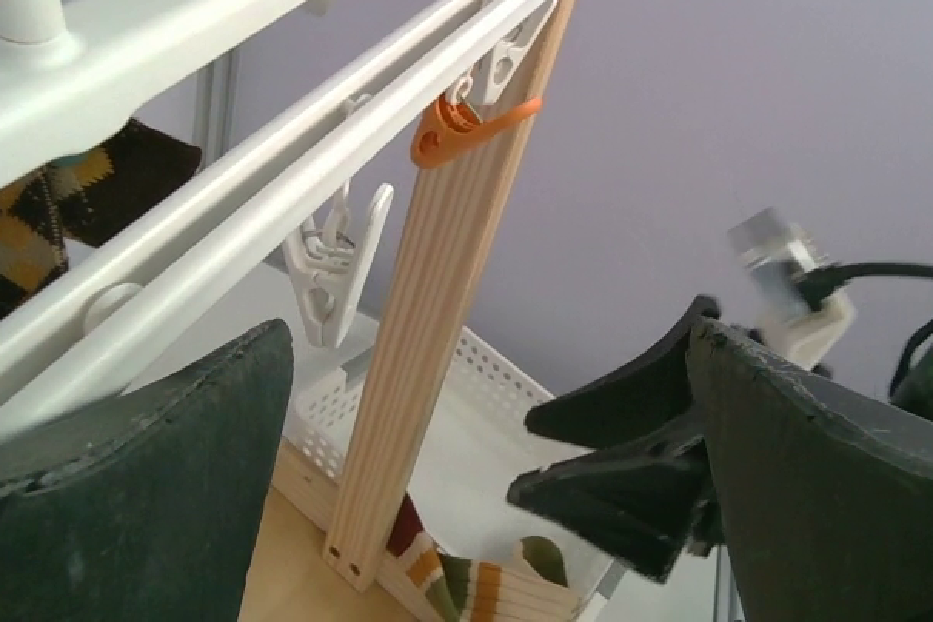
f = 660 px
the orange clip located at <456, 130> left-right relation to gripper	left
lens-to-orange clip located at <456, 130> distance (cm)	22.7
